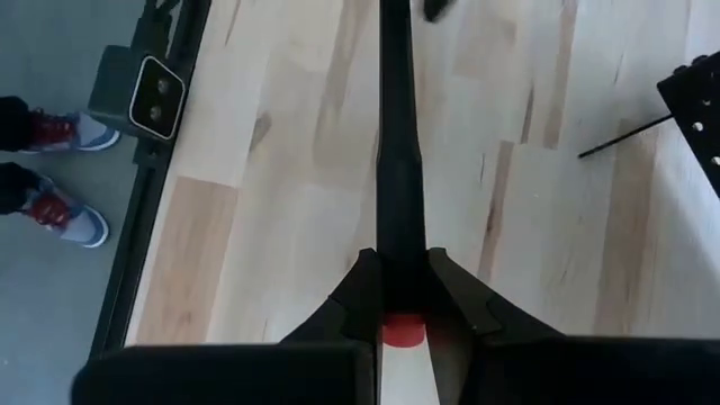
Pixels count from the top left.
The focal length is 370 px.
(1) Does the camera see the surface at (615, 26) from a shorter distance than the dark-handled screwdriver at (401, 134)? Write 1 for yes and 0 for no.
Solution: 0
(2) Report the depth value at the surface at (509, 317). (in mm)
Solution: 66 mm
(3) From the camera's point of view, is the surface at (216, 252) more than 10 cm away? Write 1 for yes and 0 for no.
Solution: 1
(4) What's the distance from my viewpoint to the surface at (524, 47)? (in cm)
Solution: 27.6 cm
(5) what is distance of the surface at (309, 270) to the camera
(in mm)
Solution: 255 mm
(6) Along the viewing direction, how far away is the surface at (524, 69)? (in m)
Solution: 0.274 m
